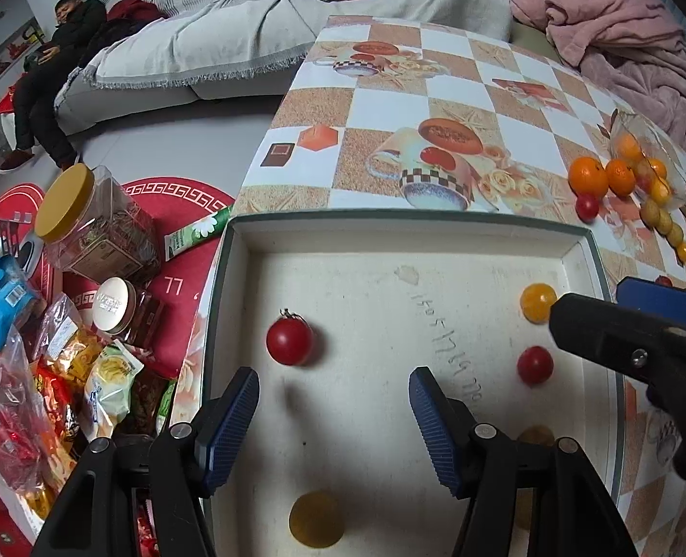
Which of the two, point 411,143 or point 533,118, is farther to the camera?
point 533,118

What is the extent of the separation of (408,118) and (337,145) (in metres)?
0.068

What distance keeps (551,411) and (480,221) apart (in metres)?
0.113

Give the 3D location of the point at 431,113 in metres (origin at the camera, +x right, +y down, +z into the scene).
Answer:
(0.075, -0.140, 0.216)

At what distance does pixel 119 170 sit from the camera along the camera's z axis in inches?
38.21

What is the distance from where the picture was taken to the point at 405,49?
268mm

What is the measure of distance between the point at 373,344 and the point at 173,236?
382 mm

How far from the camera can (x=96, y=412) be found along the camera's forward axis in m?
0.219

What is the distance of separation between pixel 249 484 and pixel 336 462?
46 millimetres

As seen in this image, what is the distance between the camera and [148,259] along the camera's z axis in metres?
0.355

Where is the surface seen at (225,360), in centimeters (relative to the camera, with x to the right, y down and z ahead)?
(-5.3, 3.7, 12.4)

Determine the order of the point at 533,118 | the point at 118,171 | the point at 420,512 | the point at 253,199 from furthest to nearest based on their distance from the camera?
the point at 118,171 → the point at 533,118 → the point at 253,199 → the point at 420,512

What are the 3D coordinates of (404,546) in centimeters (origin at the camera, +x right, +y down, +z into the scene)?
(3.2, 13.1, 10.0)

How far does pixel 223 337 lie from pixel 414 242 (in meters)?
0.106

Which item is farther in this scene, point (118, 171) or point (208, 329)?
point (118, 171)

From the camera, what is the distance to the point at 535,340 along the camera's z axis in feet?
0.461

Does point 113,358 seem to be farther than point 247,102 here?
No

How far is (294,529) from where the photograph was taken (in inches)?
3.57

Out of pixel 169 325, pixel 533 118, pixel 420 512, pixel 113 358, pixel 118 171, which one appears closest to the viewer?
pixel 420 512

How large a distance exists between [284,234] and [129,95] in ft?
4.154

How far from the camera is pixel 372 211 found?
139 millimetres

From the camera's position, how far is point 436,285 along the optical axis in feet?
0.504

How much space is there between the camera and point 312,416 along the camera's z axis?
12.9 centimetres
